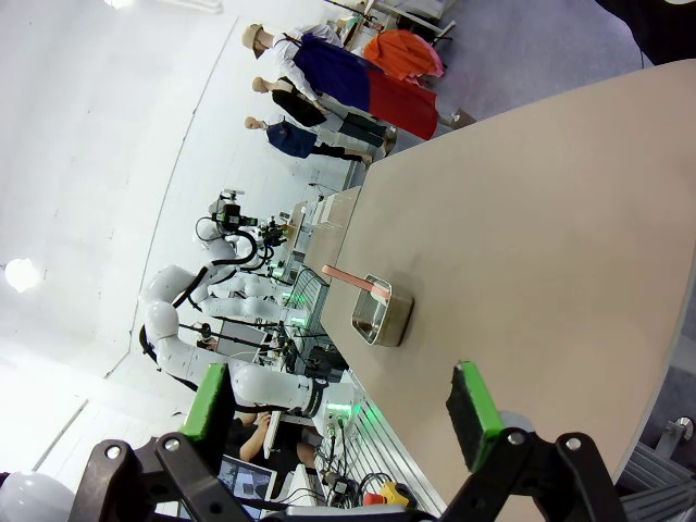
From where this photo was taken, how far away is the spot at (551, 474)?
=> 0.09 meters, roughly.
From where this photo was taken, how far away is the spot at (318, 165)?
=> 4.94 meters from the camera.
Does the spot at (251, 402) lie beyond 0.6 meters of the camera?
=> yep
how far away is the spot at (286, 140) from the camera in this shot
=> That's 4.36 meters.
